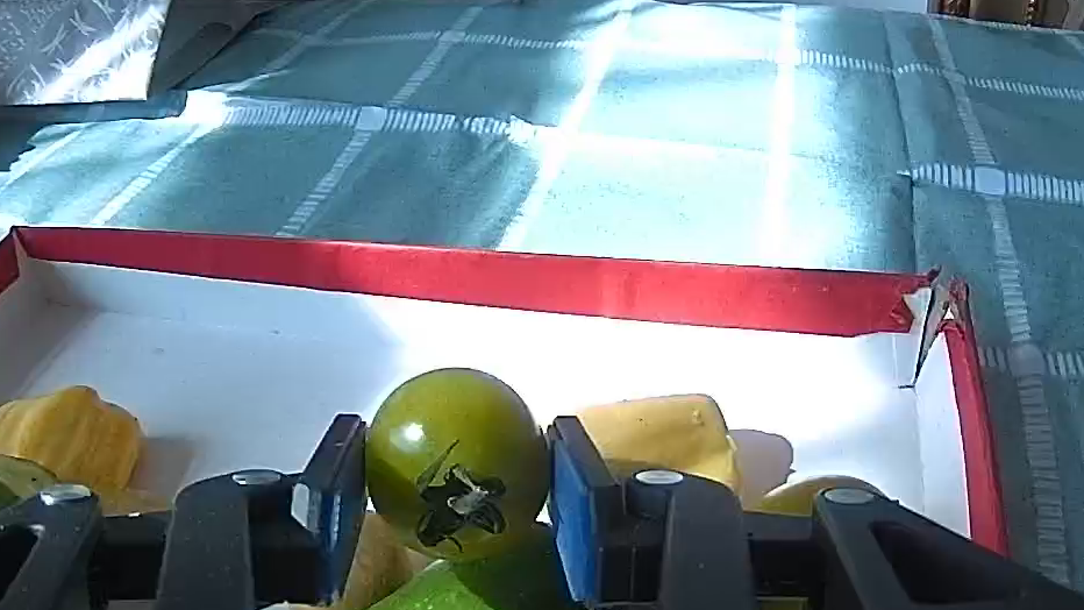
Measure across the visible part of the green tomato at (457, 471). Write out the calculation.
True span ≈ 3.0 cm
Endpoints: (433, 371), (479, 557)
Apparent span = sqrt((479 - 433)^2 + (557 - 371)^2) = 192 px
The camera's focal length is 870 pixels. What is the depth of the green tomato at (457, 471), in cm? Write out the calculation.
Distance from the camera = focal length * true span / apparent span = 870 * 3.0 / 192 = 13.6 cm
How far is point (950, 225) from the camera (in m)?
0.279
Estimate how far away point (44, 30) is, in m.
0.446
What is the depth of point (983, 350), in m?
0.229
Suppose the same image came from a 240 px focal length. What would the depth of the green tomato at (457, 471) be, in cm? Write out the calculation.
Distance from the camera = focal length * true span / apparent span = 240 * 3.0 / 192 = 3.8 cm
